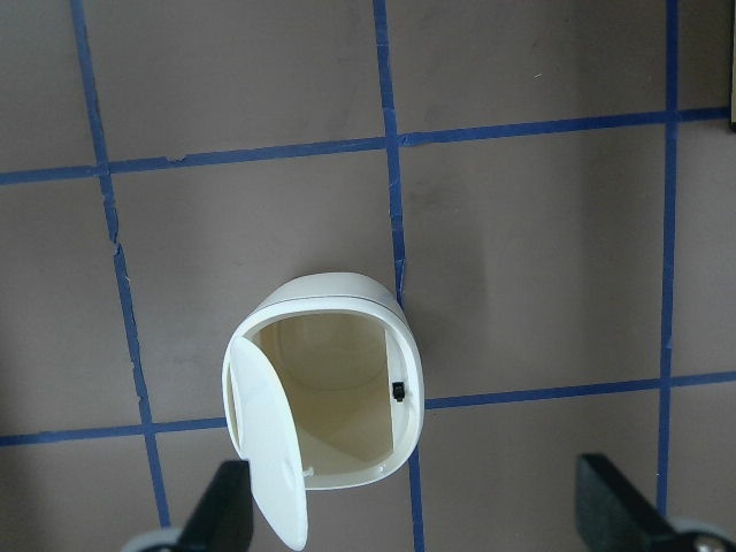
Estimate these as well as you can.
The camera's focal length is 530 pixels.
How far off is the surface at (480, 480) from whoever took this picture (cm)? 50.5
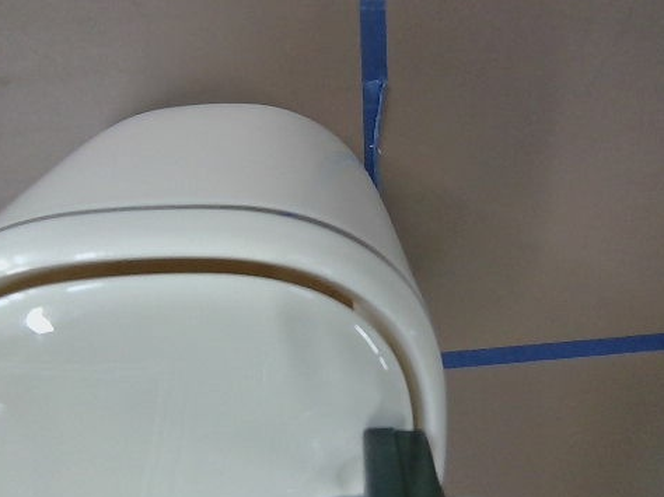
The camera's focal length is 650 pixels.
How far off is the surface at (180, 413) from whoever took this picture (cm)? 14.6
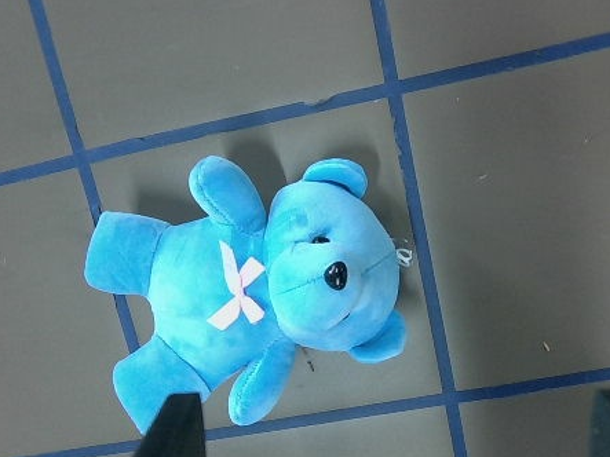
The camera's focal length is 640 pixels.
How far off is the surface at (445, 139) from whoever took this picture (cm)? 44.5
